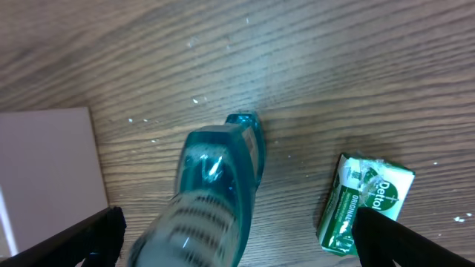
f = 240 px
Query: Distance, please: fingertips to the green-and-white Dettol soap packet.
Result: roughly 6.1in
